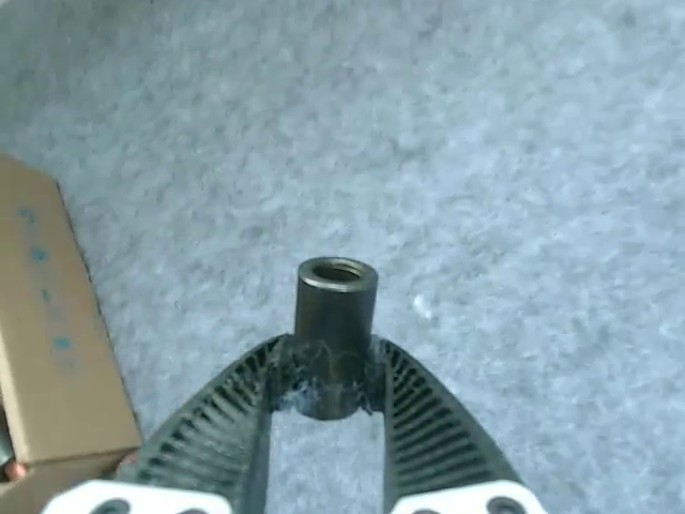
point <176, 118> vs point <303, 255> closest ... Point <303, 255>
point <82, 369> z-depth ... 19 centimetres
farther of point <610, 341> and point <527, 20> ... Point <527, 20>
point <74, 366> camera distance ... 19 centimetres
